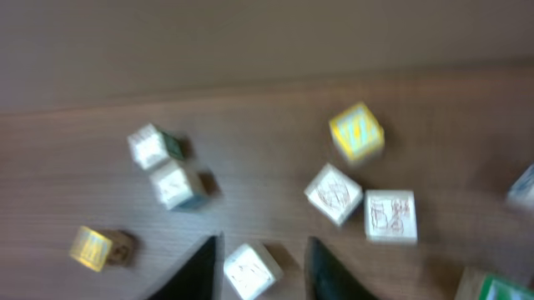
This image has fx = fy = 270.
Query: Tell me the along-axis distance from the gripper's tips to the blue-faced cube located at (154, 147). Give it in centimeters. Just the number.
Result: 16.2
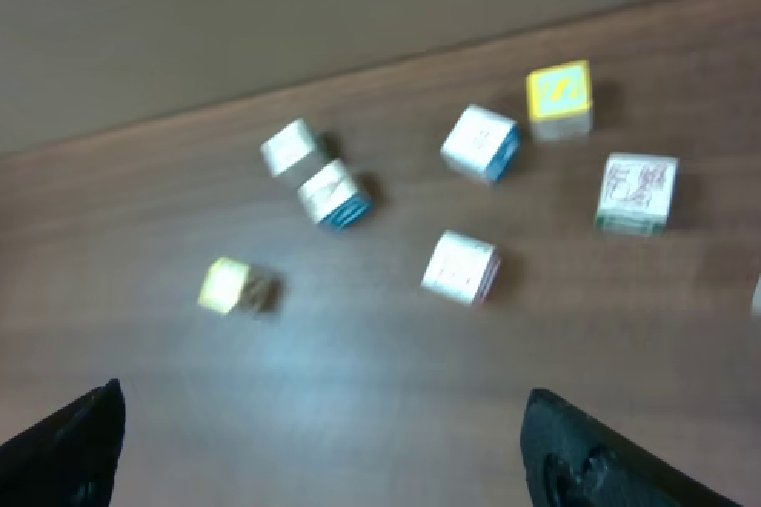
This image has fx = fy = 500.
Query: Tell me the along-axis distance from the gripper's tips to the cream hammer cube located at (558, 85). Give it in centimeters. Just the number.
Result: 21.7
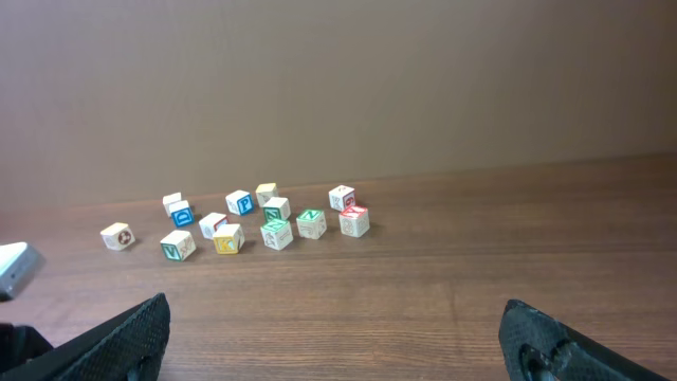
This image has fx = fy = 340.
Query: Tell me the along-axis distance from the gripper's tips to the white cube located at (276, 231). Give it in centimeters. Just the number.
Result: 32.1
